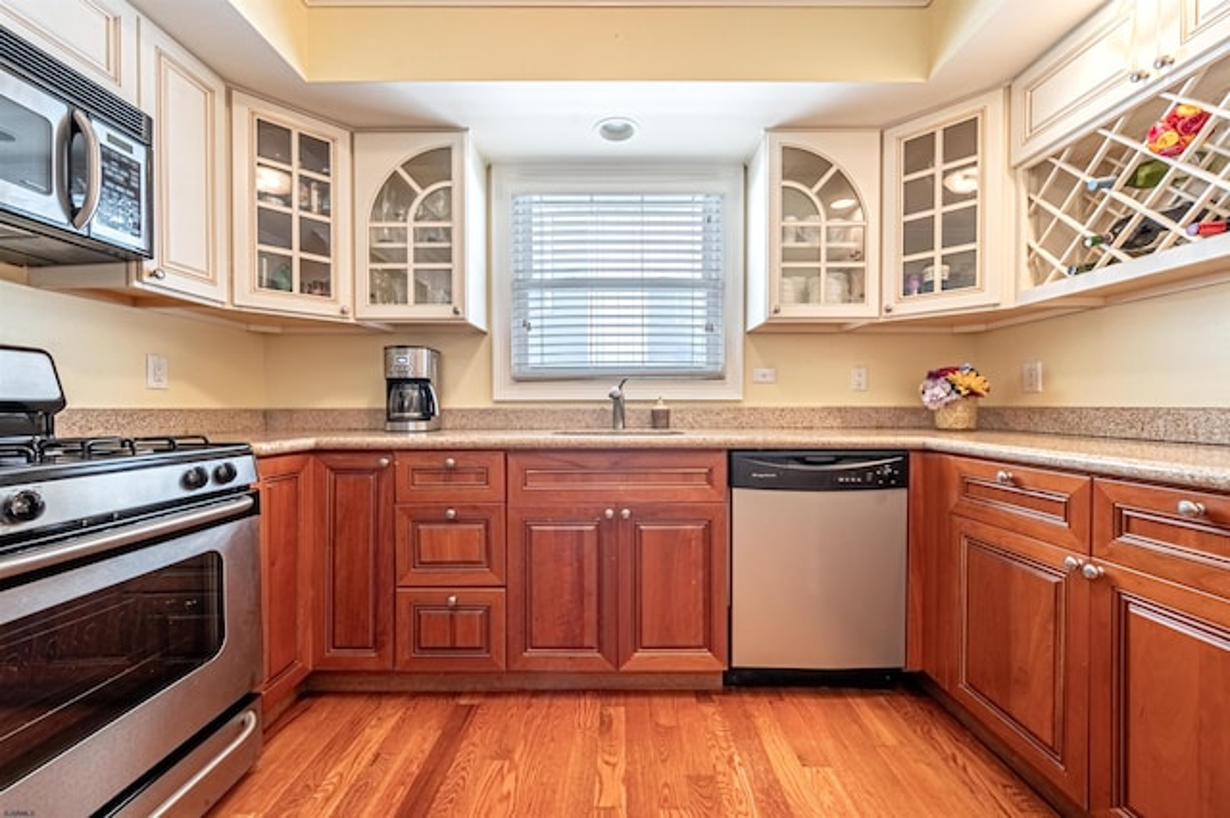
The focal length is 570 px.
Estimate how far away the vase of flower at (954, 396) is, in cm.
228.1
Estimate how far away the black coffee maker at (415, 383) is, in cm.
230.5
